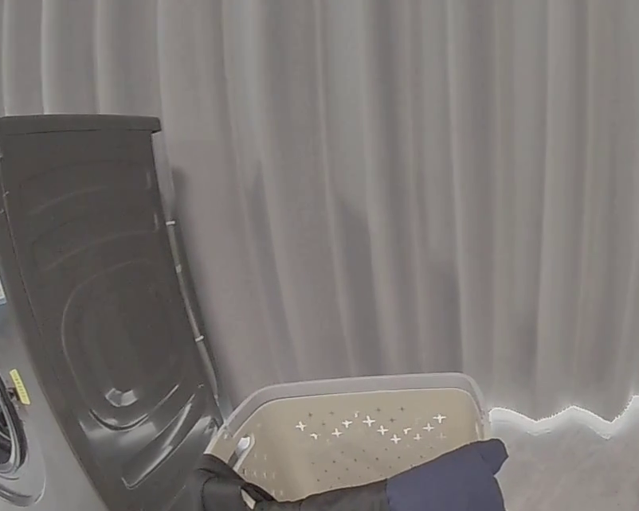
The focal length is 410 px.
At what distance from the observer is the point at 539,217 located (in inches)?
32.92

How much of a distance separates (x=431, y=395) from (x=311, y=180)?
0.609m

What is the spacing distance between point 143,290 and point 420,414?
1.888 feet

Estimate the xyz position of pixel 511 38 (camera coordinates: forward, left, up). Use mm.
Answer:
(806, -357, 486)

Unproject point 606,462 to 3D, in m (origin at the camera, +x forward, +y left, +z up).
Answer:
(0.722, -0.657, -0.477)

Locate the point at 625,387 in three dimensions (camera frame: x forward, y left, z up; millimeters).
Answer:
(814, -767, -312)

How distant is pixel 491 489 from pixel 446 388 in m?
0.258

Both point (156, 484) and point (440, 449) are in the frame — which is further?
point (156, 484)

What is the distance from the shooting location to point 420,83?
0.904 metres

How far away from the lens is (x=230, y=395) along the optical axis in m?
1.142

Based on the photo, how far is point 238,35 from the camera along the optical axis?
3.206 feet

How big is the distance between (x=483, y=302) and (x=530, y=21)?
2.086 ft

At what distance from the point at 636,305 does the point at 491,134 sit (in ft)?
1.719

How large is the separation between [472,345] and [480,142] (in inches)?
18.34

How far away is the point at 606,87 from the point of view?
738 mm

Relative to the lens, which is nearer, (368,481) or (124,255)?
(368,481)

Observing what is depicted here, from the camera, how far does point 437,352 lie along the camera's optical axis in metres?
0.981

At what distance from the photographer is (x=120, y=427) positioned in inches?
27.90

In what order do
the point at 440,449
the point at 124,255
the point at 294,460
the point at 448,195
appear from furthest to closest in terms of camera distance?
the point at 448,195 → the point at 124,255 → the point at 294,460 → the point at 440,449

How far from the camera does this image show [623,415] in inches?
34.18

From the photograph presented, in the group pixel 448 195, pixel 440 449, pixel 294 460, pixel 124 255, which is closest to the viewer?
pixel 440 449

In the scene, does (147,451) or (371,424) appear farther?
(147,451)

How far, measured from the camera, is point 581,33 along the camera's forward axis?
0.734 metres
